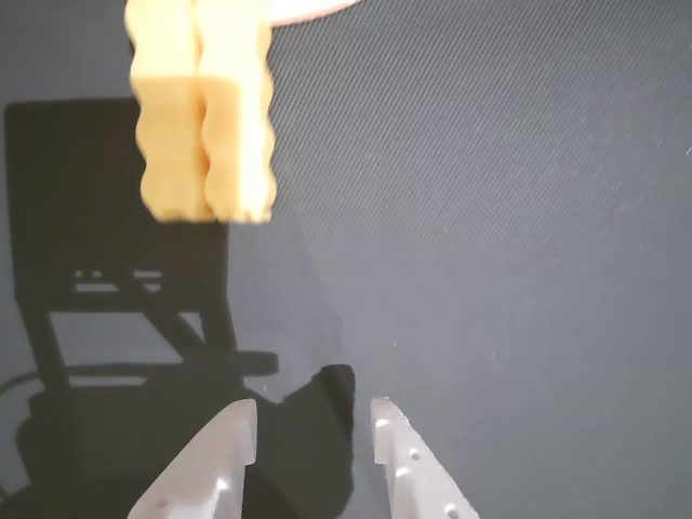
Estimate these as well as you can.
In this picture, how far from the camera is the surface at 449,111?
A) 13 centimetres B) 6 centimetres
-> A)
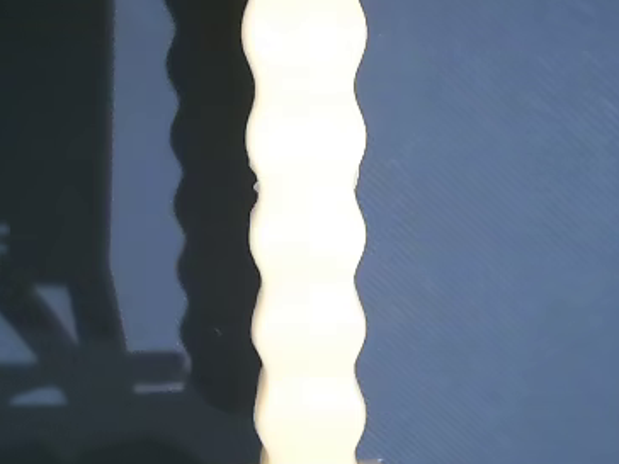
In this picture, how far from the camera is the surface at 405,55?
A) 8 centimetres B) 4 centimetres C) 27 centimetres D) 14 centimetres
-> D)
